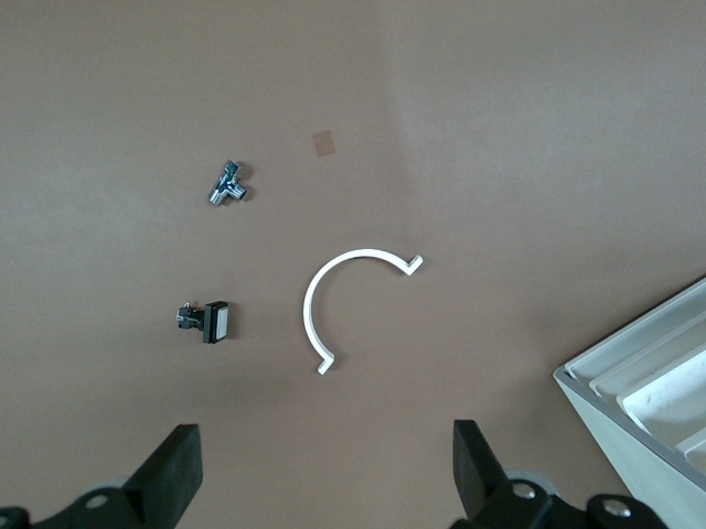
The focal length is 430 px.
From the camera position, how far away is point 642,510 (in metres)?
0.09

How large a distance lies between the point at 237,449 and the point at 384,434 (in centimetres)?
20.3

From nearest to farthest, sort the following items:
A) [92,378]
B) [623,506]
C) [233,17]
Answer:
[623,506]
[233,17]
[92,378]

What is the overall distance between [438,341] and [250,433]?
0.28 metres

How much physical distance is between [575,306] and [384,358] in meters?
0.26

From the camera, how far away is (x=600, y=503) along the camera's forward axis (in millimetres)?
98

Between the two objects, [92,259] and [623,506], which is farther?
[92,259]

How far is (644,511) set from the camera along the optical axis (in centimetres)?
9.4

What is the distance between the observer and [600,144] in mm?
542

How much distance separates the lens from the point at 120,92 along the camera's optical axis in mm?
541

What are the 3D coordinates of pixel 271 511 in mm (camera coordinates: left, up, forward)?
(118, -339, 593)

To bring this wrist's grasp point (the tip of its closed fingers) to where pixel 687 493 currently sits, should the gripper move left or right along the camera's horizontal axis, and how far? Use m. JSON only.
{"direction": "right", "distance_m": 0.278}

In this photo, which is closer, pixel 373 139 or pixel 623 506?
pixel 623 506

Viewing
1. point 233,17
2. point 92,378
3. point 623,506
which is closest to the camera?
point 623,506

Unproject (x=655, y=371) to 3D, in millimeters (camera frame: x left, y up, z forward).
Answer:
(-328, -112, 463)

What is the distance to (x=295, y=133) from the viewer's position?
0.54 metres

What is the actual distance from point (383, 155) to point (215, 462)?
47.3 centimetres

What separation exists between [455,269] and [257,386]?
306 mm

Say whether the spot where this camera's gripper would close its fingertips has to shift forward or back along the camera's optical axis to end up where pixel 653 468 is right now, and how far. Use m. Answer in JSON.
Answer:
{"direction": "forward", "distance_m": 0.232}

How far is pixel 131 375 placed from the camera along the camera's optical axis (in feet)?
1.89

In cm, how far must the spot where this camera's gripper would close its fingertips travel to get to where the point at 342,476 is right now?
47.9

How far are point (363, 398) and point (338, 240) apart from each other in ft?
0.70

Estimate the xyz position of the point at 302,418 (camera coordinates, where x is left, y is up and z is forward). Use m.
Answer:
(0.073, -0.203, 0.580)

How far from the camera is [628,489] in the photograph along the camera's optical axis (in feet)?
1.92

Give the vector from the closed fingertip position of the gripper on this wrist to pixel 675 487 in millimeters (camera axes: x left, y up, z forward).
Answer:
(-285, -126, 201)

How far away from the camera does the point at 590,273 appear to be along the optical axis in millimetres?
557

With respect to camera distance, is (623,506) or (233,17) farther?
(233,17)
